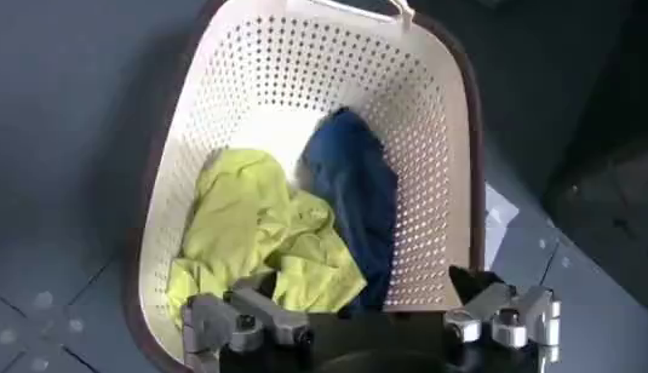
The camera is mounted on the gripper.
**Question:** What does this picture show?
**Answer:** It shows a view down into a pale perforated basket holding a yellow-green cloth and a dark blue cloth, with gripper parts at the bottom edge.

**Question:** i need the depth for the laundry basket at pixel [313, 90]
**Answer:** 59.7 cm

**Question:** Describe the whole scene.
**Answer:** A cream-colored basket with a pattern of small holes and a dark outer edge stands on a dark grey floor, seen from above. Inside it lie a crumpled yellow-green cloth on the left and a dark blue one beside it on the right. Black and silver parts of a gripper reach into view along the bottom of the picture.

